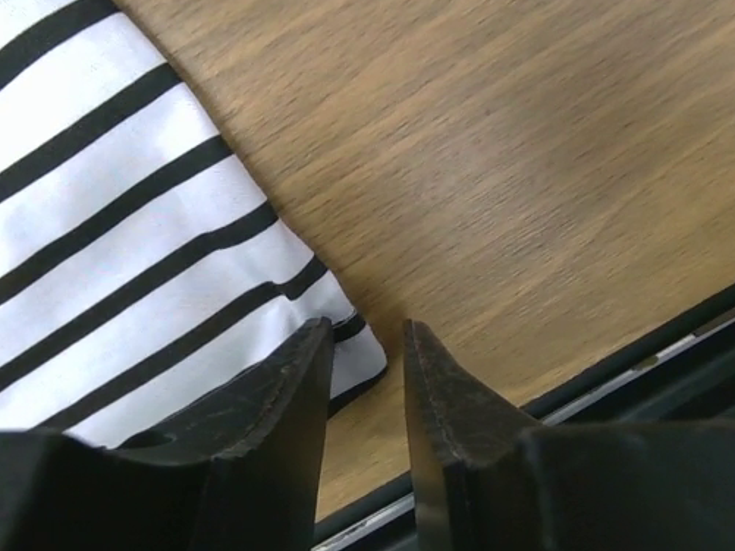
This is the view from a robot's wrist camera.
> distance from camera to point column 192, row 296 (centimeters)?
Point column 192, row 296 appears at a camera distance of 14.9 cm.
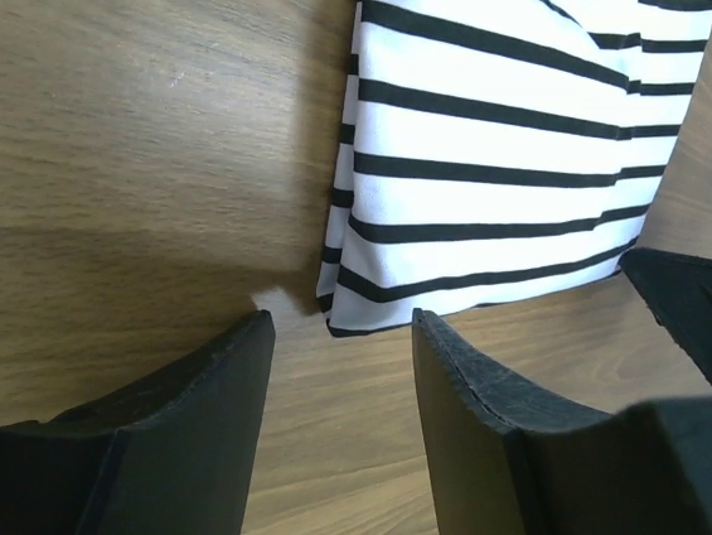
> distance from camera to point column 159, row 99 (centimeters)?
Point column 159, row 99 appears at a camera distance of 11.4 cm.
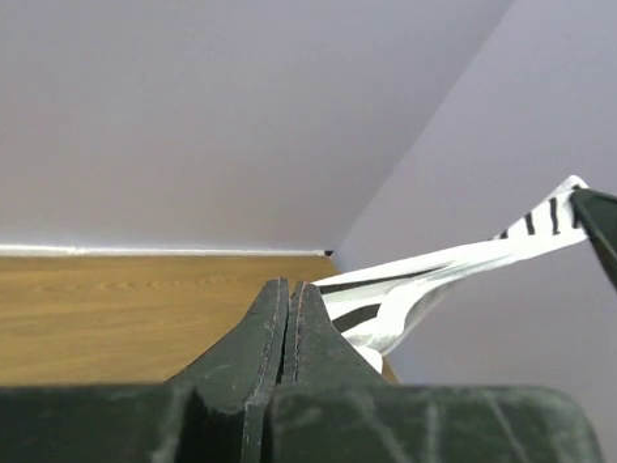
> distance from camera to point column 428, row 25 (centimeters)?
Point column 428, row 25 appears at a camera distance of 80.0 cm.
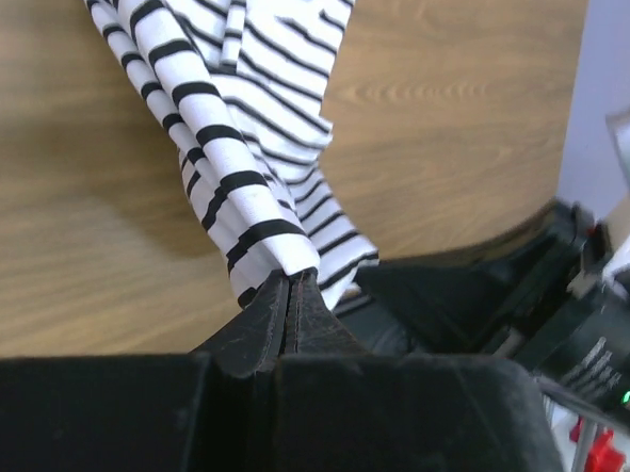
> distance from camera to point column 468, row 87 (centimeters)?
Point column 468, row 87 appears at a camera distance of 45.2 cm.
